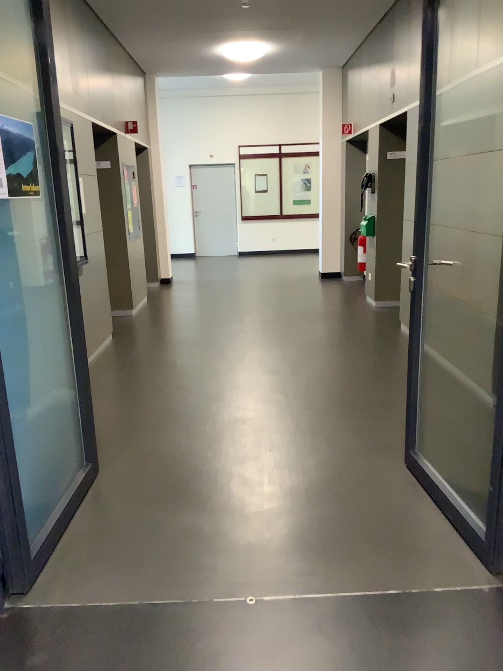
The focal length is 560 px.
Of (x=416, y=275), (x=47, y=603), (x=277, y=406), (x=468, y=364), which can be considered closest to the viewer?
(x=47, y=603)

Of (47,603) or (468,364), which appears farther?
(468,364)

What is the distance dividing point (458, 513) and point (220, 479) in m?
1.14

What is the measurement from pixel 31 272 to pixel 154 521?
1569 mm

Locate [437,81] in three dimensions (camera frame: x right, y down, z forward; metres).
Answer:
(1.25, -1.70, 3.77)

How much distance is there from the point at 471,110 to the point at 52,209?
2762mm

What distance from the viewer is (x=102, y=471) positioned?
9.63 ft

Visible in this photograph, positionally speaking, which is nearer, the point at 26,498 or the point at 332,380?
the point at 26,498

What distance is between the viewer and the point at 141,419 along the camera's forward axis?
142 inches

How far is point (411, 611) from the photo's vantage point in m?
1.91

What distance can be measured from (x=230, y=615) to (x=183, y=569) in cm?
32

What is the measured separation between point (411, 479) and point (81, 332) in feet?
5.83

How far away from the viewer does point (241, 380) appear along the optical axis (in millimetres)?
4289

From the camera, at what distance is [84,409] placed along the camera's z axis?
2807 millimetres

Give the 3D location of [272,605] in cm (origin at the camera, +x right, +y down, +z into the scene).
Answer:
(7, 95, 195)

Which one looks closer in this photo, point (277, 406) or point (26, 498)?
point (26, 498)

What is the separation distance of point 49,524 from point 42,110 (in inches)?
69.2

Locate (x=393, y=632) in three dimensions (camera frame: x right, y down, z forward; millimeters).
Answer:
(456, 968, 1813)

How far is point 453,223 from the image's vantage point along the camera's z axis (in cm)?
405

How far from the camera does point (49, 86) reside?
241 cm

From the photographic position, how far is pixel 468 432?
10.8ft

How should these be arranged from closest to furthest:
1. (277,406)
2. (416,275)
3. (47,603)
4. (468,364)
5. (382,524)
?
(47,603), (382,524), (416,275), (277,406), (468,364)

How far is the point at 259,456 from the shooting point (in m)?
3.06
